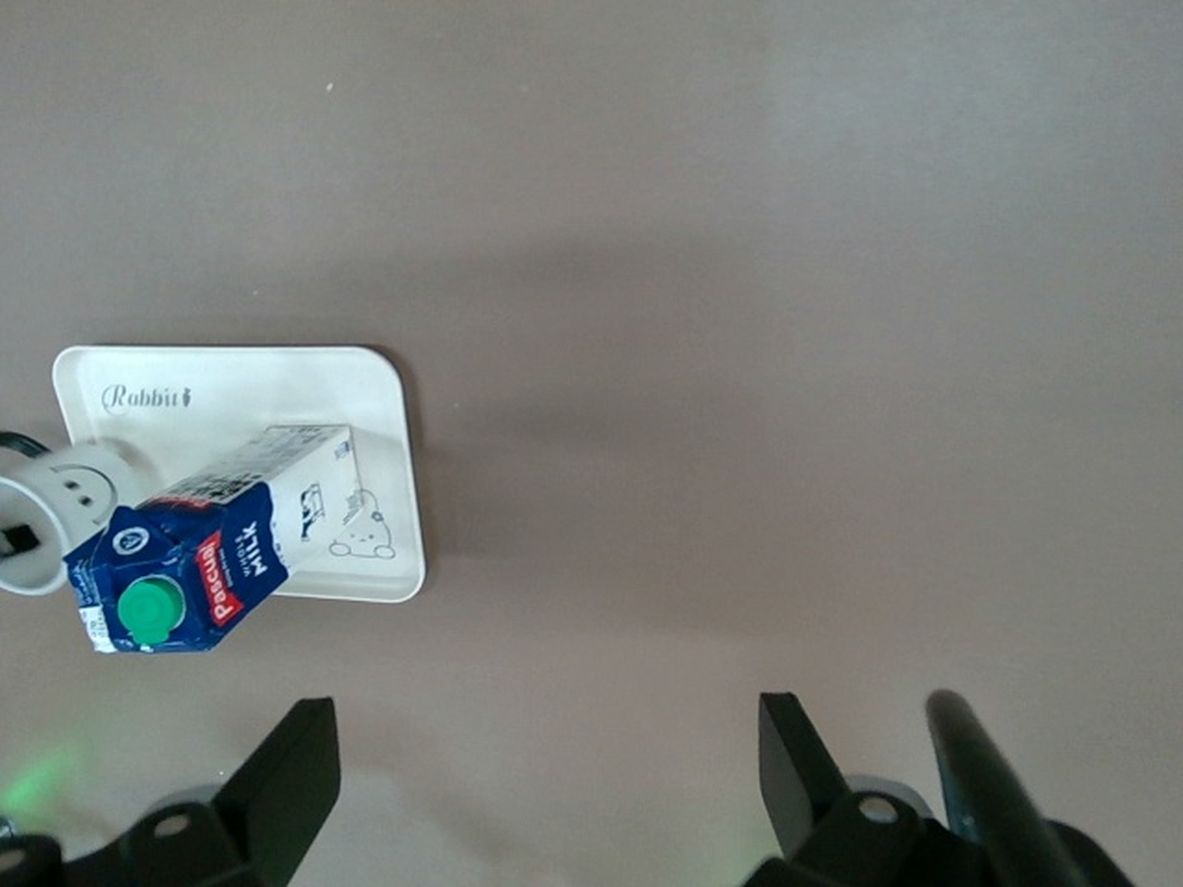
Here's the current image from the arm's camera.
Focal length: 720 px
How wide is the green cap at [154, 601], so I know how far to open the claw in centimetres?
~3.6 cm
